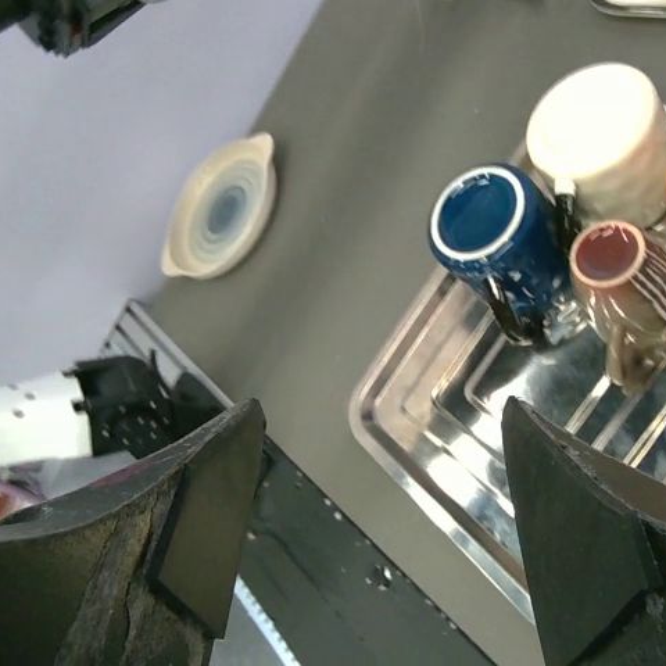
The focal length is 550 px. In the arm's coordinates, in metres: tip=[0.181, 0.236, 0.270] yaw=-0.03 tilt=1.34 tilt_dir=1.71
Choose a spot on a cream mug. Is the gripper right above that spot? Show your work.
Cream mug: pixel (601, 144)
Spot straight below the gripper: (610, 504)
Error right in the image ≈ 0.047 m
Error up in the image ≈ 0.200 m
Image right, in the arm's axes = (cos(yaw), sin(yaw)) = (cos(-0.03), sin(-0.03)) = (1.000, -0.030)
Image up, in the arm's axes = (-sin(yaw), cos(yaw)) = (0.030, 1.000)
Move = error right · image right + error up · image up = 0.047 · (1.000, -0.030) + 0.200 · (0.030, 1.000) = (0.053, 0.199) m
Goal = tip + move = (0.181, 0.236) + (0.053, 0.199) = (0.234, 0.435) m
Distance to move = √(0.053² + 0.199²) = 0.206 m
Lined up (within 0.02 m)? 0.206 ≥ 0.02, so no
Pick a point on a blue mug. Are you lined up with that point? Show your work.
Blue mug: pixel (490, 232)
Spot straight below the gripper: (610, 504)
Error right in the image ≈ -0.031 m
Error up in the image ≈ 0.167 m
Image right, in the arm's axes = (cos(yaw), sin(yaw)) = (cos(-0.03), sin(-0.03)) = (1.000, -0.030)
Image up, in the arm's axes = (-sin(yaw), cos(yaw)) = (0.030, 1.000)
Move = error right · image right + error up · image up = -0.031 · (1.000, -0.030) + 0.167 · (0.030, 1.000) = (-0.026, 0.168) m
Goal = tip + move = (0.181, 0.236) + (-0.026, 0.168) = (0.155, 0.404) m
Distance to move = √((-0.026)² + 0.168²) = 0.170 m
Lined up (within 0.02 m)? 0.170 ≥ 0.02, so no
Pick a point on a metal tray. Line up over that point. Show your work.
Metal tray: pixel (429, 401)
Spot straight below the gripper: (610, 504)
Error right in the image ≈ -0.132 m
Error up in the image ≈ 0.091 m
Image right, in the arm's axes = (cos(yaw), sin(yaw)) = (cos(-0.03), sin(-0.03)) = (1.000, -0.030)
Image up, in the arm's axes = (-sin(yaw), cos(yaw)) = (0.030, 1.000)
Move = error right · image right + error up · image up = -0.132 · (1.000, -0.030) + 0.091 · (0.030, 1.000) = (-0.129, 0.095) m
Goal = tip + move = (0.181, 0.236) + (-0.129, 0.095) = (0.052, 0.331) m
Distance to move = √((-0.129)² + 0.095²) = 0.160 m
Lined up already (within 0.02 m)? 0.160 ≥ 0.02, so no
